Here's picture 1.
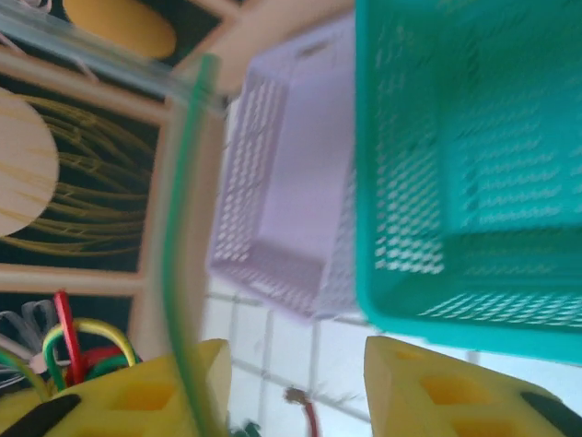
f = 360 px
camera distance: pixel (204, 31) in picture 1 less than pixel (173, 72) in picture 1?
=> yes
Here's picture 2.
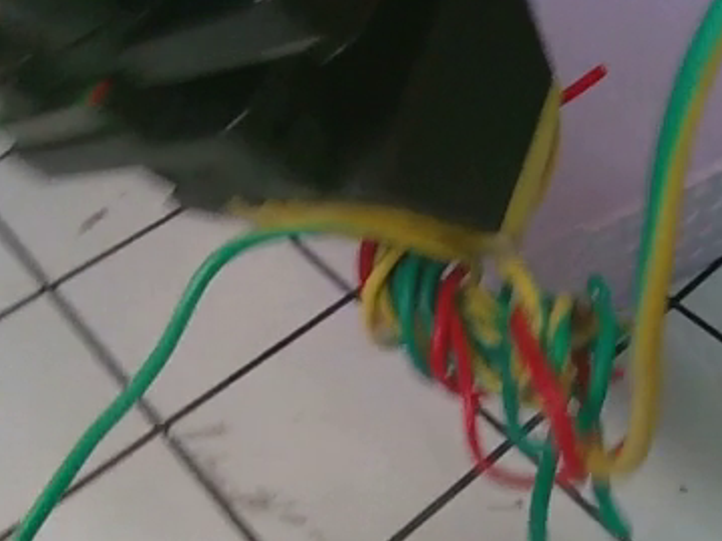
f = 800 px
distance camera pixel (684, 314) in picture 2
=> The depth is 0.335 metres.
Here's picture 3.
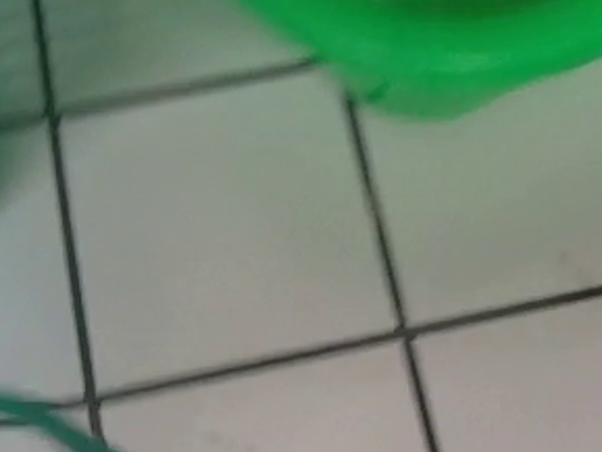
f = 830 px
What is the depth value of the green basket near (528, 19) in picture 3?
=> Roughly 0.182 metres from the viewpoint.
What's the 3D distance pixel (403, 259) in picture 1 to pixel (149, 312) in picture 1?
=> Somewhere around 0.568 metres.
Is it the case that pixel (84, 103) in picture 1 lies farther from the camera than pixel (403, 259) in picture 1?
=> yes
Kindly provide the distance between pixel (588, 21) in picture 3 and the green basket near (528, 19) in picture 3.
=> I get 0.013 metres.
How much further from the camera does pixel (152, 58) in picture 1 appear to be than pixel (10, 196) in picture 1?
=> Around 0.117 metres deeper.
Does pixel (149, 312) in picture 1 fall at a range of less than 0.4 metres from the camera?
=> no
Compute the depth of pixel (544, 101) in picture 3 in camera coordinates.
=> Somewhere near 0.284 metres.
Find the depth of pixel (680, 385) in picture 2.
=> It's roughly 0.312 metres from the lens.
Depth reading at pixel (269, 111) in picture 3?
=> The camera is 0.288 metres from pixel (269, 111) in picture 3.
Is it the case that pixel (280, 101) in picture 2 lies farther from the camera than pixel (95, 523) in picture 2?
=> no
